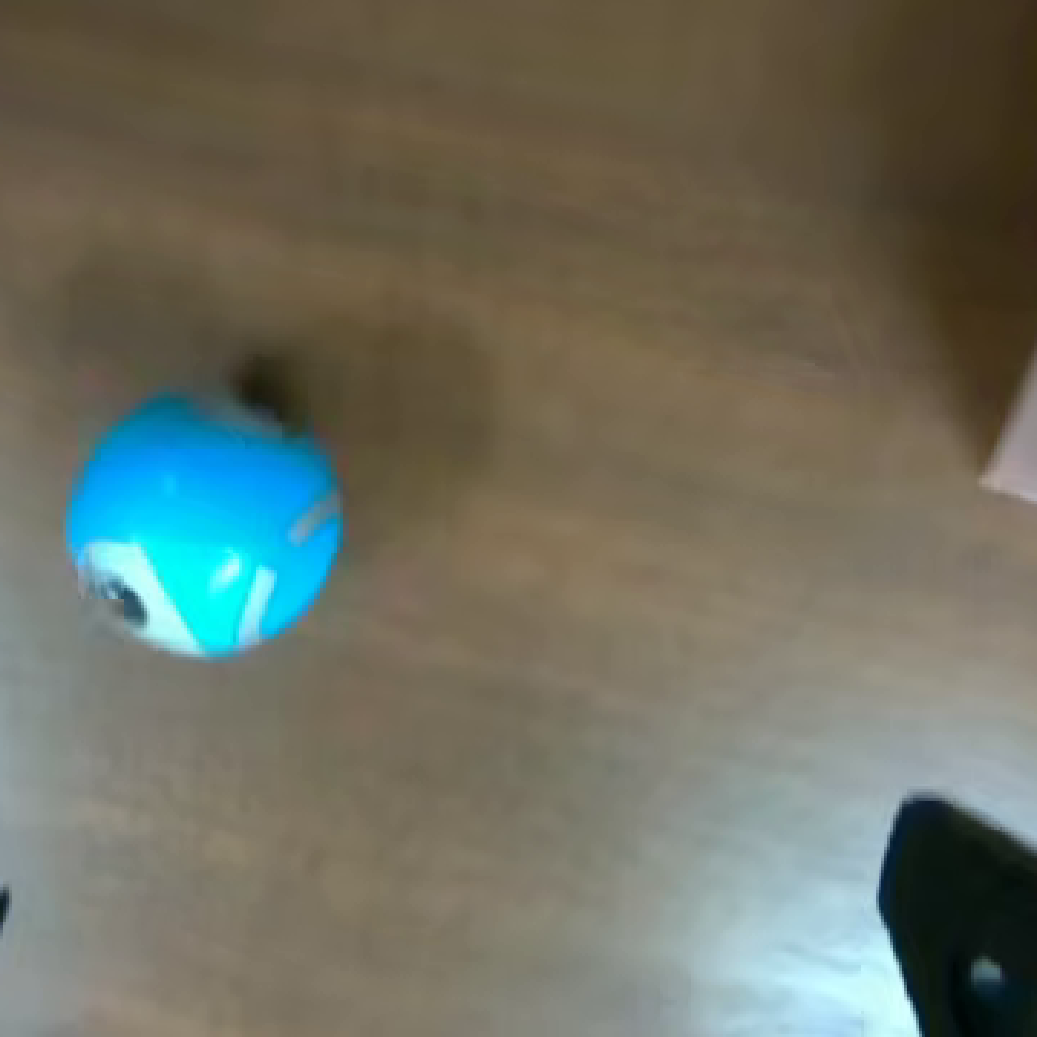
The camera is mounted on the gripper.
The width across the small blue ball works out to 6 centimeters.
The small blue ball appears at a camera distance of 19 centimeters.
